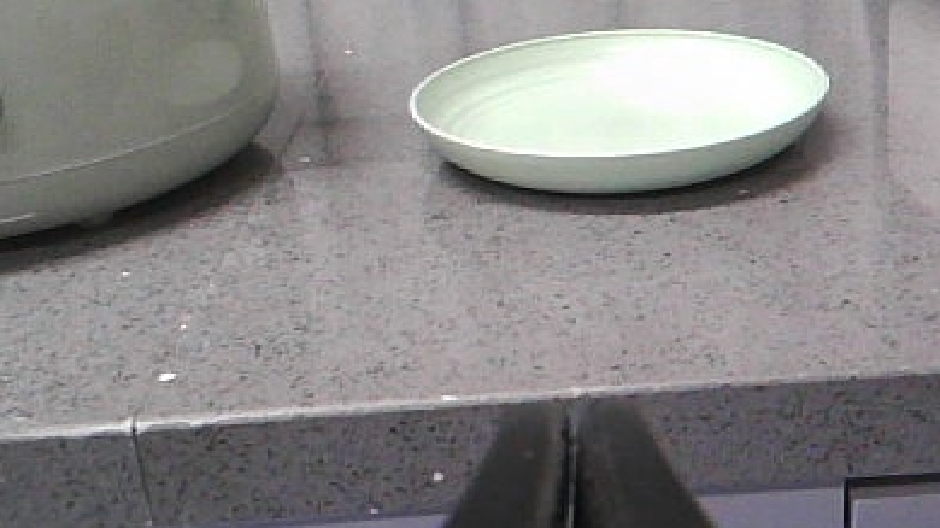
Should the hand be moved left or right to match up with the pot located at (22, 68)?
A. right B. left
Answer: B
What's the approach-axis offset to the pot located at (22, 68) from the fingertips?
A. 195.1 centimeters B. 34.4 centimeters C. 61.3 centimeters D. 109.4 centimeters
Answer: B
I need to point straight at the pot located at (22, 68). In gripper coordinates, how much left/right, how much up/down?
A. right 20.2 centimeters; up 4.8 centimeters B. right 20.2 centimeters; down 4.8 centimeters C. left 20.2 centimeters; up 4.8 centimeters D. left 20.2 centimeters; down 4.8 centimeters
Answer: D
